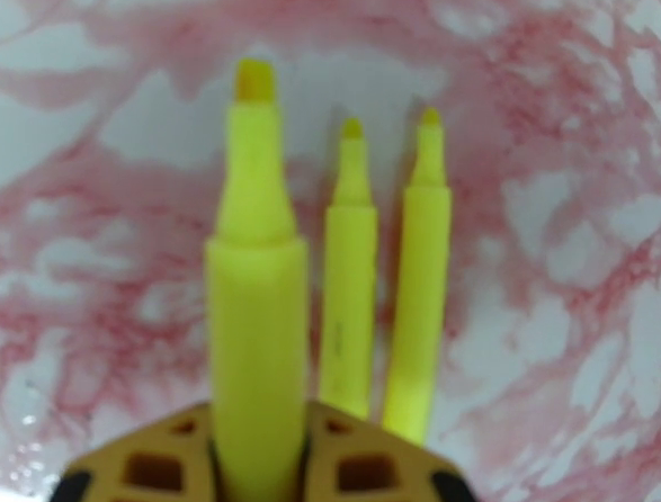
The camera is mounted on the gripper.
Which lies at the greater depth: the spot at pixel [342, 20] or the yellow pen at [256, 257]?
That's the spot at pixel [342, 20].

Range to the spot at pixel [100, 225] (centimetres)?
That's 12.4 cm.

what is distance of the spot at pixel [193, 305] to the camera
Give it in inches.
5.2 in, roughly.

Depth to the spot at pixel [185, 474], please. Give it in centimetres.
Maybe 6.6 cm.

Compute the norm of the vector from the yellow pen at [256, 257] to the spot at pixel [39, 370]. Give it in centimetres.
It comes to 10.2 cm.

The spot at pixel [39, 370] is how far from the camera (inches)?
Maybe 4.7 in.

